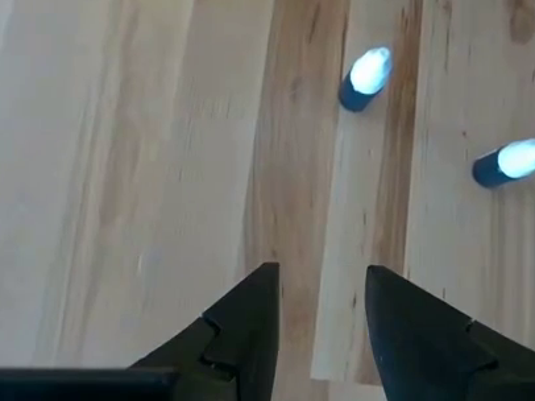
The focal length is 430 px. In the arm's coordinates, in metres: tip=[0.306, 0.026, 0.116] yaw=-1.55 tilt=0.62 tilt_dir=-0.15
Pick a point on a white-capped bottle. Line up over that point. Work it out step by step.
White-capped bottle: pixel (518, 160)
Spot straight below the gripper: (286, 307)
Offset right in the picture ≈ 0.113 m
Offset up in the picture ≈ 0.070 m
Picture right, in the arm's axes = (cos(yaw), sin(yaw)) = (cos(-1.55), sin(-1.55)) = (0.021, -1.000)
Picture up, in the arm's axes = (-sin(yaw), cos(yaw)) = (1.000, 0.021)
Move = offset right × picture right + offset up × picture up = 0.113 × (0.021, -1.000) + 0.070 × (1.000, 0.021) = (0.072, -0.112) m
Target = tip + move = (0.306, 0.026) + (0.072, -0.112) = (0.378, -0.086) m
Length of the move = √(0.072² + (-0.112)²) = 0.133 m
Already lined up (within 0.02 m)? 0.133 ≥ 0.02, so no
